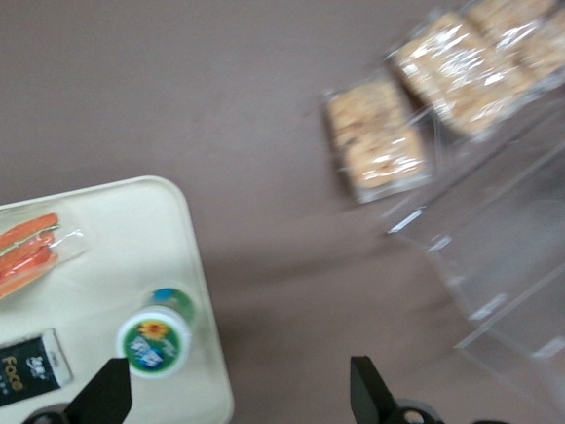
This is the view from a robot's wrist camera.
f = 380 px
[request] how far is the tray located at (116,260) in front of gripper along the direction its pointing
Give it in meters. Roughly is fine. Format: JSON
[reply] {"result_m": 0.21}
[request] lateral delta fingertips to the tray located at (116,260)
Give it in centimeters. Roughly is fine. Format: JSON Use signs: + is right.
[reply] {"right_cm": -14}
